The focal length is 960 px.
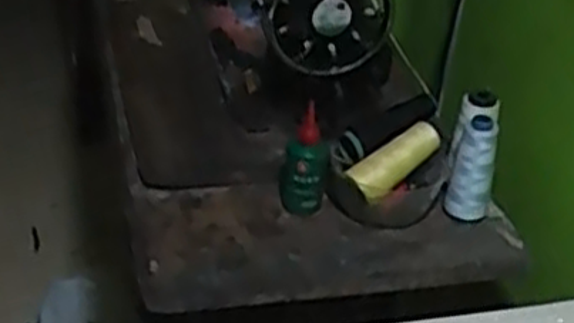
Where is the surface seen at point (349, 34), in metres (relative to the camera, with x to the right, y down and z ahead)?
(0.070, -0.141, 1.067)

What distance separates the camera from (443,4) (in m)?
1.327

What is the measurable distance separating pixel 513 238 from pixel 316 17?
0.317 metres

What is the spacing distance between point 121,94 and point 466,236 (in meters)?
0.421

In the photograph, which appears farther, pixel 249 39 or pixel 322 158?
pixel 249 39

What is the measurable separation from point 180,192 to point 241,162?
9.7 centimetres

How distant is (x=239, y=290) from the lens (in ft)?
3.005

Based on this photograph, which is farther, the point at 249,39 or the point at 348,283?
the point at 249,39

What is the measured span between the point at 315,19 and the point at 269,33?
5.3 cm

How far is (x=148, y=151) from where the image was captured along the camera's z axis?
43.02 inches

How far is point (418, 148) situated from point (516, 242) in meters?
0.144

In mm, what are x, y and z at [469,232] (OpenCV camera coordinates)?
(192, 75, 1001)

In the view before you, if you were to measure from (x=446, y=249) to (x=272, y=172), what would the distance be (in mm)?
207

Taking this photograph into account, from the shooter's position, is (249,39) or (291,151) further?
(249,39)

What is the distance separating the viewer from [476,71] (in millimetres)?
1151

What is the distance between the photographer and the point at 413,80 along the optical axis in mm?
1191

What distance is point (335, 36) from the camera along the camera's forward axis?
3.484ft

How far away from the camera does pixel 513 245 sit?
0.999 metres

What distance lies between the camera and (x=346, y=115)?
1.132m

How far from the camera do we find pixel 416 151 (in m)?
1.018

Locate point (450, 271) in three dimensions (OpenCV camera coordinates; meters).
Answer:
(0.166, 0.111, 0.964)
